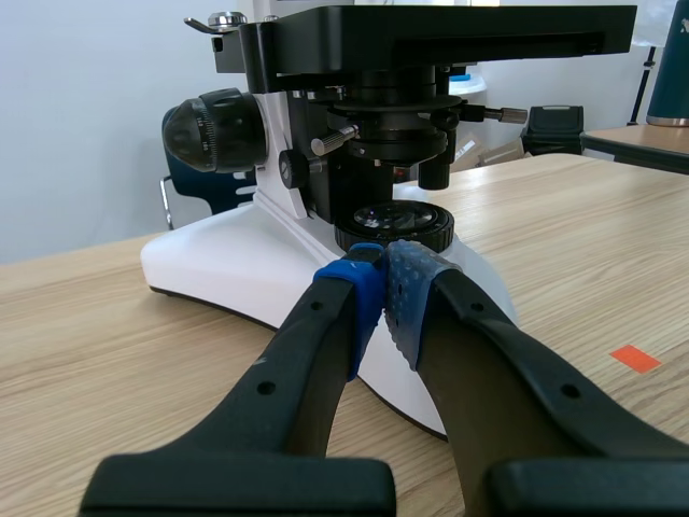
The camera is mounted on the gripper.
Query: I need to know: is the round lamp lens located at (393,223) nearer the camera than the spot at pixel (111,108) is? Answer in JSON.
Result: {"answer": true}
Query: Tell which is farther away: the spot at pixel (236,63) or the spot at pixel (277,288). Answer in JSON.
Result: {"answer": "spot at pixel (277,288)"}
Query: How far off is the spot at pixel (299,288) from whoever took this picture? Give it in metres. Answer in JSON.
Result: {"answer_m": 0.234}
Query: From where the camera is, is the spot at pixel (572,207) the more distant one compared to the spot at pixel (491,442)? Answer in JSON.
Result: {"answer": true}
